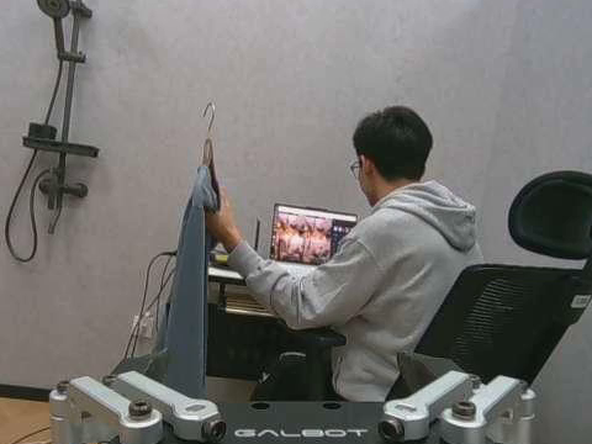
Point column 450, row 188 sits 2.22m from the camera.
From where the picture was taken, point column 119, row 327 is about 2.07m away.
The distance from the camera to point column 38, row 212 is 2.00m.
